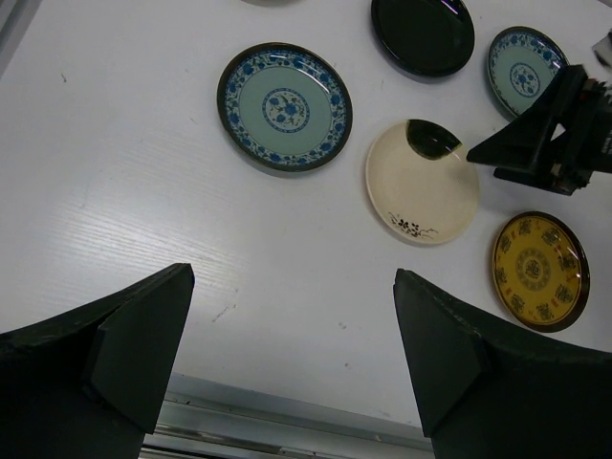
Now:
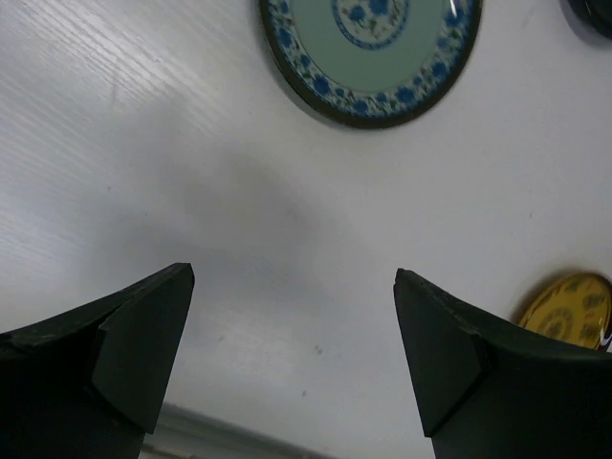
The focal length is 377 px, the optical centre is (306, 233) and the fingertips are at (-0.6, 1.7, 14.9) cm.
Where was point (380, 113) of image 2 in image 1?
[314, 160]
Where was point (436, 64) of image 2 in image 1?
[336, 125]
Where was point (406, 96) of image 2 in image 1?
[326, 146]
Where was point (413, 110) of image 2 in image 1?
[332, 151]
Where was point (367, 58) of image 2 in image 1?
[295, 136]
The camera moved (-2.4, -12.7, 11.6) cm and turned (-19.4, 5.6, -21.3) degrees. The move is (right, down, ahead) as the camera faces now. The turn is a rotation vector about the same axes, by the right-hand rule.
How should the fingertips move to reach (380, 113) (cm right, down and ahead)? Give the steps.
Match in image 1: (314, 160)
Lens distortion: small
With the camera's turn undone = (314, 160) rotated by (19.4, -5.6, 21.3) degrees = (332, 18)
Disparity in y = 18 − 113 = -95 px
Pixels from centre = 18 − 233 = -215 px
Depth = (focal length × move down − pixels from centre × move ahead) ÷ disparity = (377 × (-12.7) − (-215) × 11.6) ÷ (-95) = (-4787.9 − (-2494)) ÷ (-95) = -2293.9 ÷ (-95) = 24.1 cm
Right of the camera = (x − centre x) × depth ÷ focal length = (380 − 306) × 24.1 ÷ 377 = 4.7 cm
Down from the camera = (y − centre y) × depth ÷ focal length = (113 − 233) × 24.1 ÷ 377 = -7.7 cm
From the fingertips = (right, down, depth) − fingertips = (4.7, -7.7, 24.1) − (-0.6, 1.7, 14.9) = (5.3, -9.4, 9.2) cm
Would closing now pinch that exact spot? no
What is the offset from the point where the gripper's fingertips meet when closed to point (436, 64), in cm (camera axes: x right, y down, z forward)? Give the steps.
Match in image 1: (336, 125)
Lens distortion: small
With the camera's turn undone = (336, 125) rotated by (19.4, -5.6, 21.3) degrees = (371, -14)
Disparity in y = -14 − 64 = -78 px
Pixels from centre = -14 − 233 = -247 px
Depth = (focal length × move down − pixels from centre × move ahead) ÷ disparity = (377 × (-12.7) − (-247) × 11.6) ÷ (-78) = (-4787.9 − (-2865.2)) ÷ (-78) = -1922.7 ÷ (-78) = 24.7 cm
Right of the camera = (x − centre x) × depth ÷ focal length = (436 − 306) × 24.7 ÷ 377 = 8.5 cm
Down from the camera = (y − centre y) × depth ÷ focal length = (64 − 233) × 24.7 ÷ 377 = -11.1 cm
From the fingertips = (right, down, depth) − fingertips = (8.5, -11.1, 24.7) − (-0.6, 1.7, 14.9) = (9.1, -12.8, 9.8) cm
Would closing now pinch that exact spot? no
